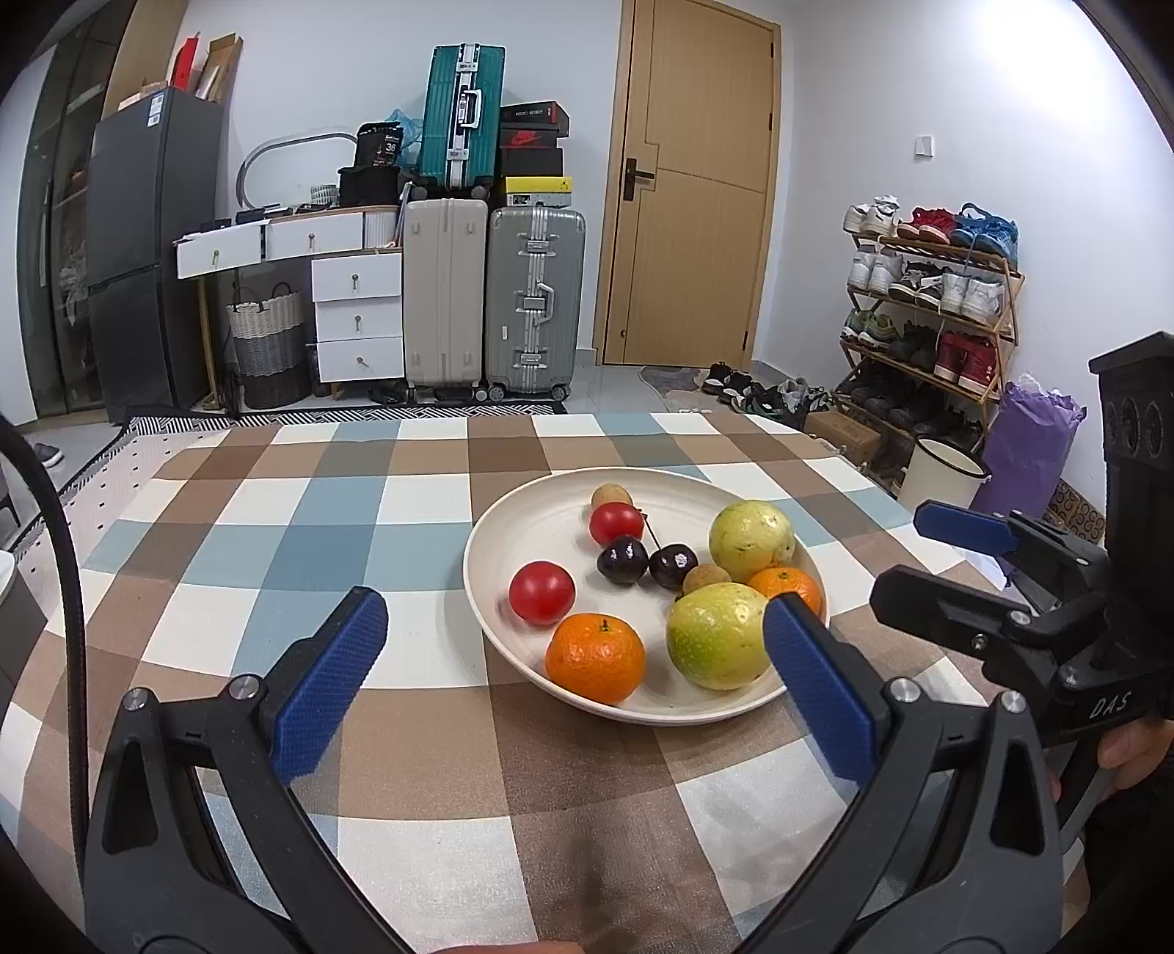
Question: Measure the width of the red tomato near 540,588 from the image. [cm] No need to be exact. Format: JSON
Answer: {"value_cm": 4}

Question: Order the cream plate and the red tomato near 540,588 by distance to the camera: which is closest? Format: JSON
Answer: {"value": "red tomato"}

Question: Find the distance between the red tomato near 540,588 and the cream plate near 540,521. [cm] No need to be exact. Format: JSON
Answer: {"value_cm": 8}

